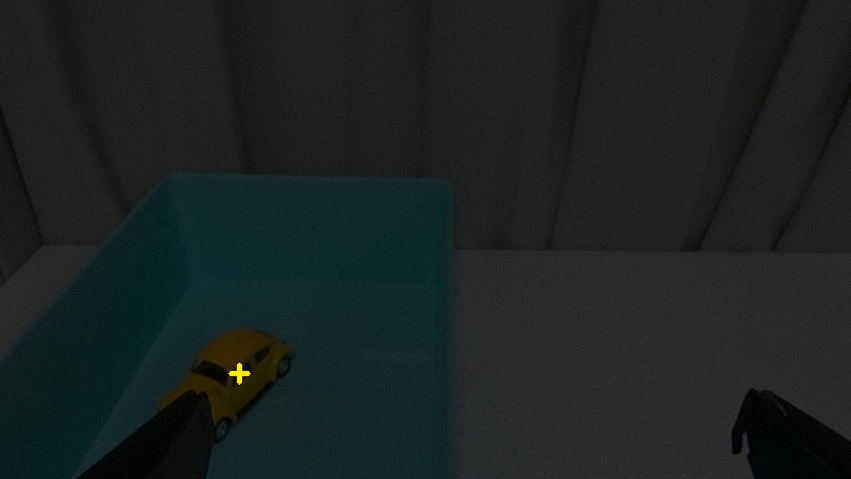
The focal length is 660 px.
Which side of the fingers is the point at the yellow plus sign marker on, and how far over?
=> 115 mm left
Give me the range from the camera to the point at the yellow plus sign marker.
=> 415 mm
